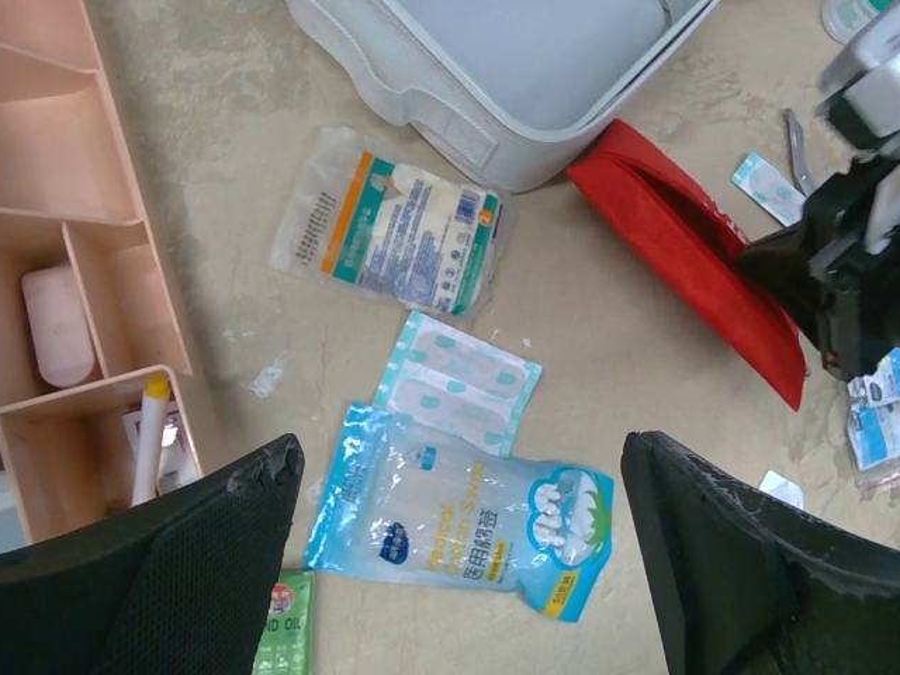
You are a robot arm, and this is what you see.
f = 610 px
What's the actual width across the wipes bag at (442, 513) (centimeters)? 7.7 cm
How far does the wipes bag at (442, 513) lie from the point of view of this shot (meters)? 0.342 m
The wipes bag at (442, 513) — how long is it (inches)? 6.7 in
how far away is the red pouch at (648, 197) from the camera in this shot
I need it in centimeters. 32.9 cm
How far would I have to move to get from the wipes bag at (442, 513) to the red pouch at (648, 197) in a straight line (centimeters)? 21.0 cm
